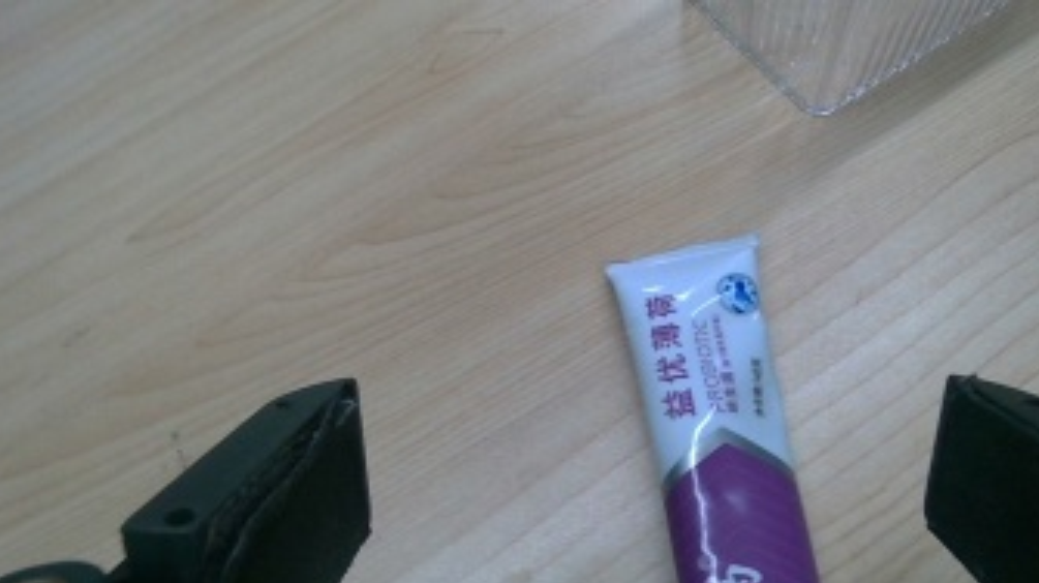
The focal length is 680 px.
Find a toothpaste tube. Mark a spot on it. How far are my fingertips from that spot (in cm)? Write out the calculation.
Where the fingertips would meet: pixel (631, 417), depth ≈ 11.4 cm
Toothpaste tube: pixel (690, 299), depth ≈ 18.9 cm
Forward = object depth - fingertip depth = 18.9 - 11.4 = 7.5 cm
Right of the fingertips ≈ 2.3 cm
Down from the fingertips ≈ -2.8 cm
Distance = √(forward² + right² + down²) = √(7.5² + 2.3² + (-2.8)²) = 8.3 cm
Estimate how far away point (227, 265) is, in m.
0.23
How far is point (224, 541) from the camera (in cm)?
6.3
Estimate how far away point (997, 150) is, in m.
0.21
